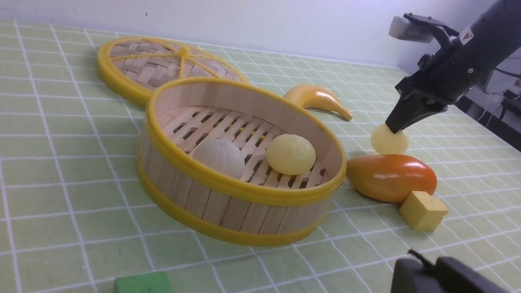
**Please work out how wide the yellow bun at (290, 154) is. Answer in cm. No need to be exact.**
5 cm

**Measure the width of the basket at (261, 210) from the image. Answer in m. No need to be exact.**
0.19 m

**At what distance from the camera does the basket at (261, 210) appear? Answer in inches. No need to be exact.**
15 in

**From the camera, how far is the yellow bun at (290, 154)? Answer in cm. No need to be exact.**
46 cm

